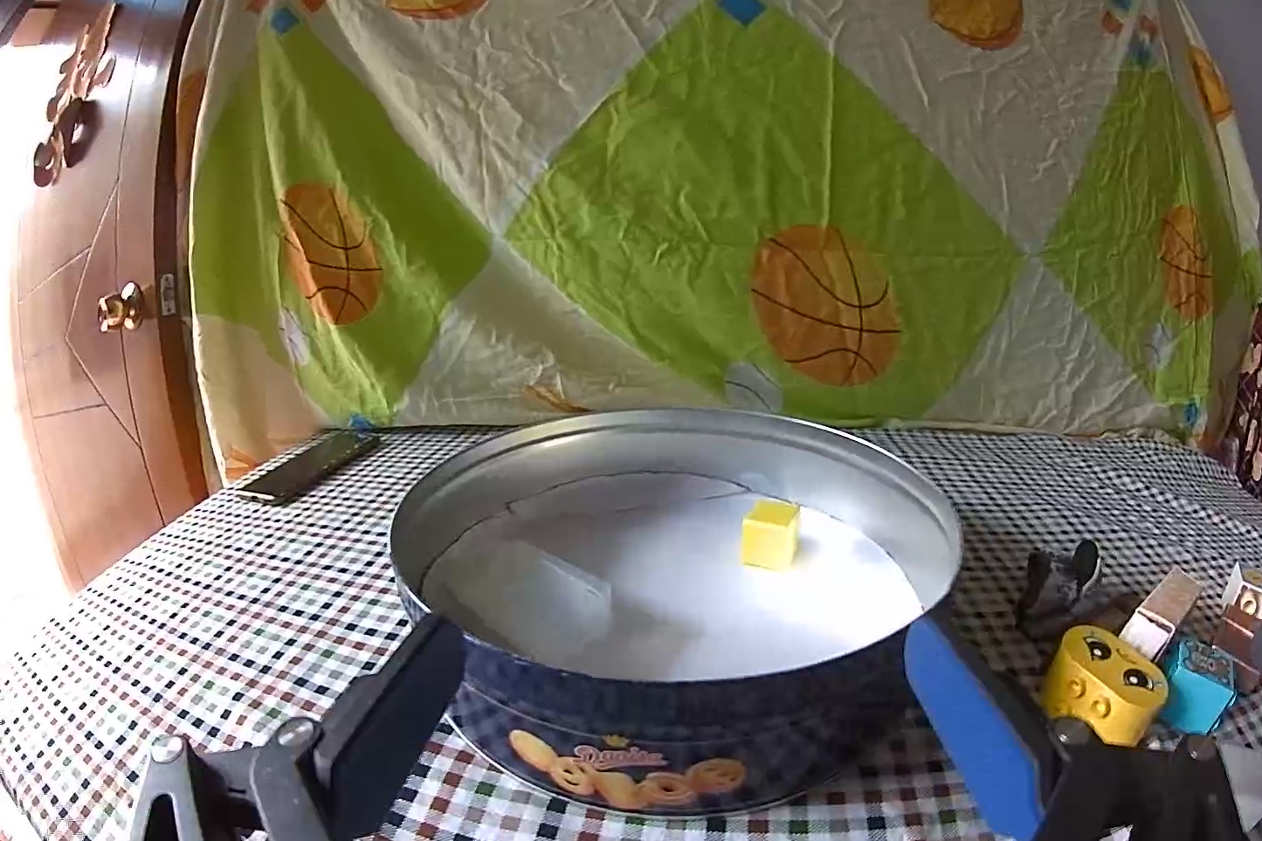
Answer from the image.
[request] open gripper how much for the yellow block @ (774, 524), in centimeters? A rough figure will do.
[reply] 3
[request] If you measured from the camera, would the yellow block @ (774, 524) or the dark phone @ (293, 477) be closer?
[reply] yellow block
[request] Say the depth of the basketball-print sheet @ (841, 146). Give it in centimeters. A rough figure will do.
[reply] 43
